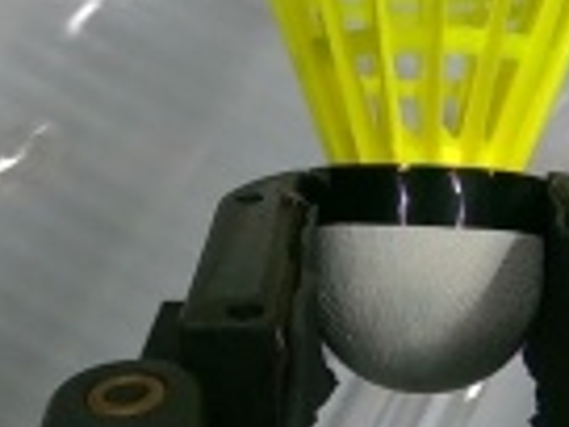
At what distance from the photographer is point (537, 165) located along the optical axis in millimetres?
273

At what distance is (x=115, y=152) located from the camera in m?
0.264

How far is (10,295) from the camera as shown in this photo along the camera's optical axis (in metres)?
0.253

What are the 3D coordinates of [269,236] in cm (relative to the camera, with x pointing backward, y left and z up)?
(-9.0, 0.1, -0.2)

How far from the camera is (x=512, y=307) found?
98 millimetres

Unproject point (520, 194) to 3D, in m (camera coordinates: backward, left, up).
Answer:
(-0.099, -0.026, 0.002)

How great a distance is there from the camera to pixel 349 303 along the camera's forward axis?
0.099 m

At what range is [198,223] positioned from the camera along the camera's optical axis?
26.2 centimetres

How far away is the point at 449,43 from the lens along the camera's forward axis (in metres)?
0.094

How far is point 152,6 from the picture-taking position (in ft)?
0.903

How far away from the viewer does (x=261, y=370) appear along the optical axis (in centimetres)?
7.6

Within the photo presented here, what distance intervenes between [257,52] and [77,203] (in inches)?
2.72

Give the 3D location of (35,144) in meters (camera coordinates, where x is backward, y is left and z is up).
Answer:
(-0.263, 0.070, 0.020)

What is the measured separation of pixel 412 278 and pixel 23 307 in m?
0.179
